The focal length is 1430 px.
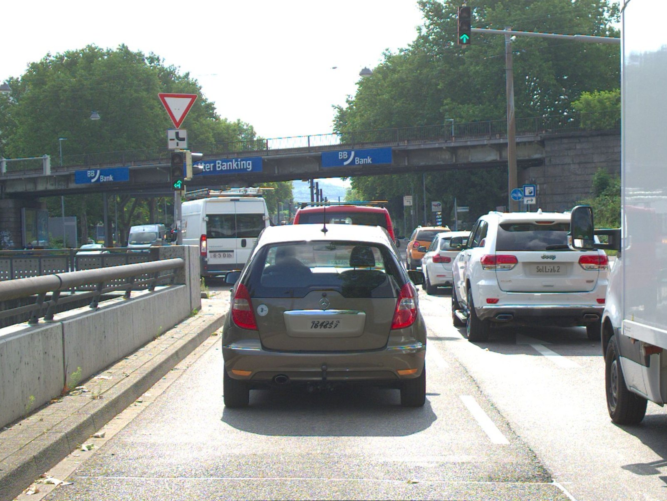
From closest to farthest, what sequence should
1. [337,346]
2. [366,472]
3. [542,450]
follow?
[366,472], [542,450], [337,346]

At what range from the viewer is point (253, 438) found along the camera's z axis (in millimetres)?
10745

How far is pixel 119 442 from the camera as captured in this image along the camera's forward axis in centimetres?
1040

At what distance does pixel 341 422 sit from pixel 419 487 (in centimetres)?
275

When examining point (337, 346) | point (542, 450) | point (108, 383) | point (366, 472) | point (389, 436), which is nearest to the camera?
point (366, 472)

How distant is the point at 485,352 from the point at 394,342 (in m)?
5.91

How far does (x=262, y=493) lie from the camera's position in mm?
8527

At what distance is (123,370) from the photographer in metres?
14.2

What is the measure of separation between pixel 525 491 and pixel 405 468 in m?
1.11

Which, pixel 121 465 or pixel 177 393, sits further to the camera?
pixel 177 393

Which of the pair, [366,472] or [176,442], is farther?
[176,442]

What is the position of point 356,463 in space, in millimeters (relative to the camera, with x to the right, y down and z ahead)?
(154, 1402, 9493)

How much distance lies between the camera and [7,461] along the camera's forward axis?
8.85 meters

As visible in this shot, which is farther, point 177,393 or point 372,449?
point 177,393

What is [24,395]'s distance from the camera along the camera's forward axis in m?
10.3

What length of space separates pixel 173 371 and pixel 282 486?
257 inches

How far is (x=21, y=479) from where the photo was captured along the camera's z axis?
8218 millimetres

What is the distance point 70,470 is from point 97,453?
0.82 m

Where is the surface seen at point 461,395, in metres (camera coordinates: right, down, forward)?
(1.12, 1.26, 12.52)

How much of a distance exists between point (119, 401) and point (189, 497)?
3542mm

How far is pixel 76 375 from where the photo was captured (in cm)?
1224

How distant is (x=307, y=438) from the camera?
10.5 m

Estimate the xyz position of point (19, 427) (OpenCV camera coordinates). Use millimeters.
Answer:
(-2215, 1238, 10095)
